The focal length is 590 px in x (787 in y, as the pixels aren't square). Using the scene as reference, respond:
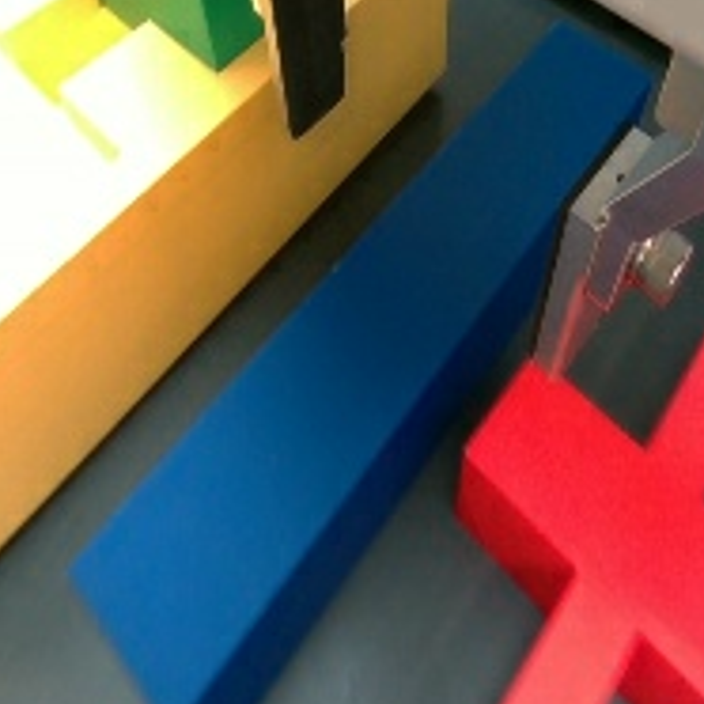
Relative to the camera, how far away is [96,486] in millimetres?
178

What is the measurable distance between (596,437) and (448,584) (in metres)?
0.049

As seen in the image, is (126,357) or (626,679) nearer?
(626,679)

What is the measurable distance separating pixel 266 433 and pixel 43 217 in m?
0.071

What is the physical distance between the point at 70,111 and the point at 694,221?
212 mm

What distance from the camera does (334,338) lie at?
0.151 meters

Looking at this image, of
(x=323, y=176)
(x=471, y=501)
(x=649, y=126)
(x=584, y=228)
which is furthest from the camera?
(x=649, y=126)

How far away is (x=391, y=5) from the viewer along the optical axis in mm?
198

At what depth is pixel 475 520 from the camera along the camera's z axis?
0.518 feet

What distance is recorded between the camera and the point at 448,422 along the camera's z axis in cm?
17.4

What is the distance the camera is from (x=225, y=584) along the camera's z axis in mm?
126

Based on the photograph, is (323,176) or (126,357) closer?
(126,357)

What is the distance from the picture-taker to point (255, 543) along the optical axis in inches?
5.10

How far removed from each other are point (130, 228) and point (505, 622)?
0.125 meters

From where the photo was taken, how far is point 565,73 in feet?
0.626

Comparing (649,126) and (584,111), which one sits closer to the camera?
(584,111)

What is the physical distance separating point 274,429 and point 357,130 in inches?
4.17

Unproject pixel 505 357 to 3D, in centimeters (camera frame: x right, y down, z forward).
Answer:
(5.0, 0.1, 18.9)

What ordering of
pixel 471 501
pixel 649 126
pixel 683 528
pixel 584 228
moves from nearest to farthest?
pixel 584 228, pixel 683 528, pixel 471 501, pixel 649 126

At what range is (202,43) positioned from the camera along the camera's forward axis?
0.171 metres

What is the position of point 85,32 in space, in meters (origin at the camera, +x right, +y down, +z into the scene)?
(-0.092, -0.083, 0.208)

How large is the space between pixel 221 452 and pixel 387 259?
5.8cm

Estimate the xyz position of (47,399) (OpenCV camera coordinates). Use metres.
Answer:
(-0.079, 0.009, 0.159)
